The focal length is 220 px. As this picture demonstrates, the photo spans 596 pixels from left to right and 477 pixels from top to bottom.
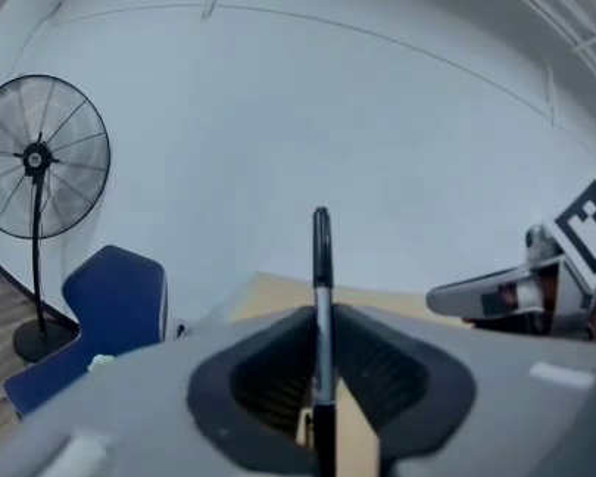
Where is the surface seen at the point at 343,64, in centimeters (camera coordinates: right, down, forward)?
(23.1, -90.8, 92.7)

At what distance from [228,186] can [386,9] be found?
57.09 inches

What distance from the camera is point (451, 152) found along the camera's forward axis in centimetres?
100.7

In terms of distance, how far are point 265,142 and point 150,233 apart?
0.735 m

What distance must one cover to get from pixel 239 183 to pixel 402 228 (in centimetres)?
83.6

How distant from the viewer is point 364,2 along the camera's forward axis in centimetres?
85.9

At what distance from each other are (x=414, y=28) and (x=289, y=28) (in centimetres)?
79.6

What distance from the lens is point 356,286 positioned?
109.1 cm

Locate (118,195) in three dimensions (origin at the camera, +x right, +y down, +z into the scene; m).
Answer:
(-0.951, -0.192, 0.997)

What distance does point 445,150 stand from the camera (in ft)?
3.298

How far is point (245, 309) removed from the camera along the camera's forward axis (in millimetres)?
701

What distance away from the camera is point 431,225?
1.061 metres

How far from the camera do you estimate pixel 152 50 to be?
0.880 metres

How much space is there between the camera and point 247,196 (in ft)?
3.333

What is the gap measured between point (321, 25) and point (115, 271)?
1.518 m

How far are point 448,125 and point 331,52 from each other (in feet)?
2.545

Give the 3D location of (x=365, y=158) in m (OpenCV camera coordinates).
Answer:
(0.331, -0.387, 1.002)

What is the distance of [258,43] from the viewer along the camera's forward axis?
90.1cm

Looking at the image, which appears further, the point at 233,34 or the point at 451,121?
the point at 451,121
